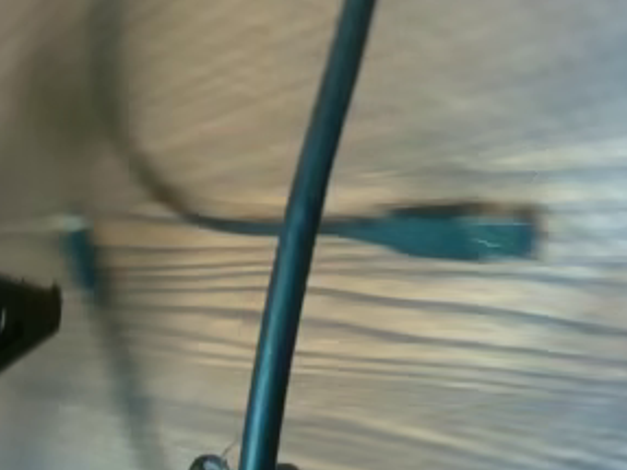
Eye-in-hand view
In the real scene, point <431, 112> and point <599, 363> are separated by 7 cm, point to point.
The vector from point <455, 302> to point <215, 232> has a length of 9 cm.
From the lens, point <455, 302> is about 19 cm away.
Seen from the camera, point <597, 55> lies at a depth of 16 cm.
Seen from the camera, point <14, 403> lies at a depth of 34 cm.
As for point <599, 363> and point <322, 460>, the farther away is point <322, 460>.
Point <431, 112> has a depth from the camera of 19 cm.
